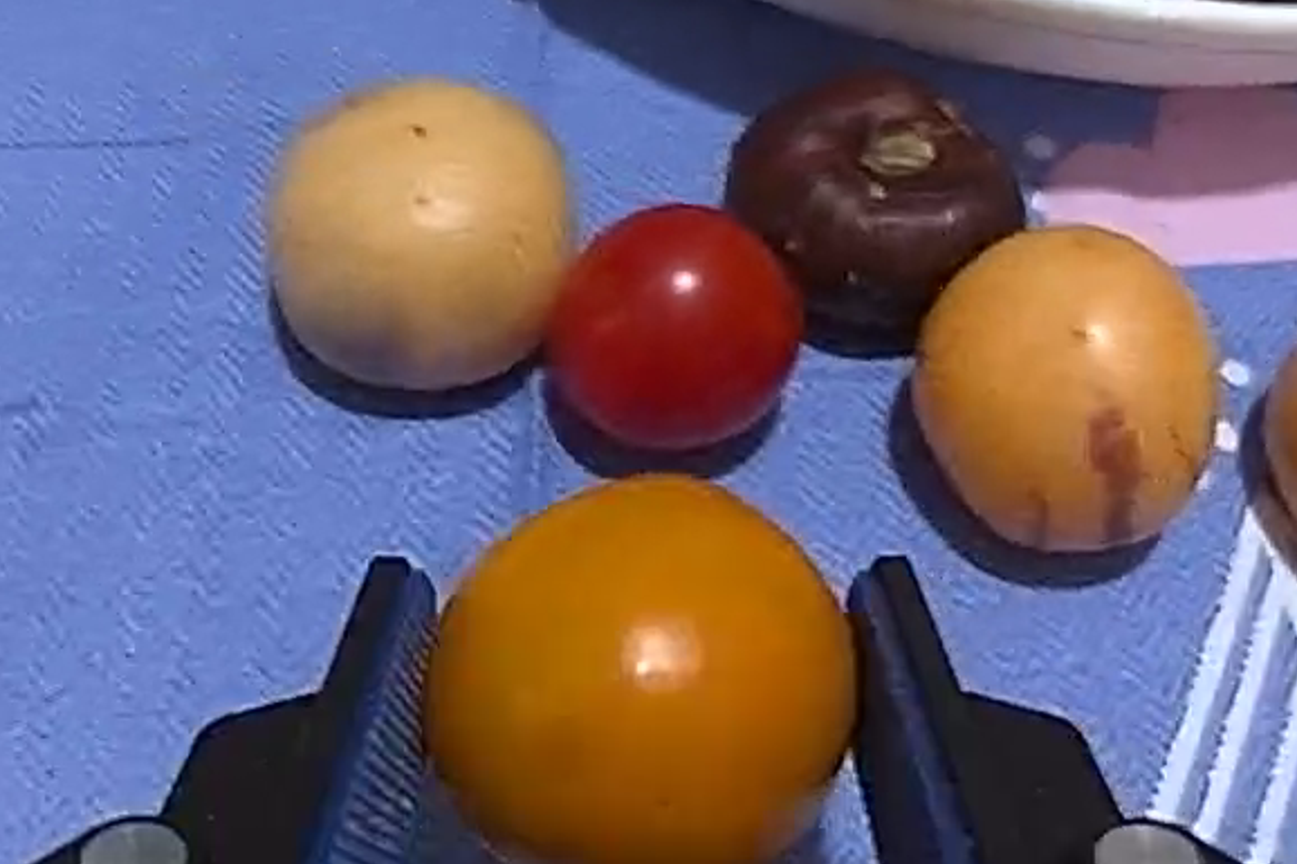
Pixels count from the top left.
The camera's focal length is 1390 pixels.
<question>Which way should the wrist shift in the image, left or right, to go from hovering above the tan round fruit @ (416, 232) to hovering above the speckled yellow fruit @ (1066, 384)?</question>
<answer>Right</answer>
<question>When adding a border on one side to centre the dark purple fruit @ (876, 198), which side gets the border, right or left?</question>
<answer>Right</answer>
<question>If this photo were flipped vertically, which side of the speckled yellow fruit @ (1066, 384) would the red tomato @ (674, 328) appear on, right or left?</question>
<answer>Left</answer>
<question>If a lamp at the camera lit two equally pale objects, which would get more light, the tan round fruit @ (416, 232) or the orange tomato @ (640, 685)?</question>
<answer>The orange tomato</answer>
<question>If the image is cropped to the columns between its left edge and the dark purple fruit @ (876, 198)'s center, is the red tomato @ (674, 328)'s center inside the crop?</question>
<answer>Yes</answer>
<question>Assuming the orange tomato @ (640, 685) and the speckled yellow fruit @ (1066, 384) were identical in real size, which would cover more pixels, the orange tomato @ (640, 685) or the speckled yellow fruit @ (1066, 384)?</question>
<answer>The orange tomato</answer>
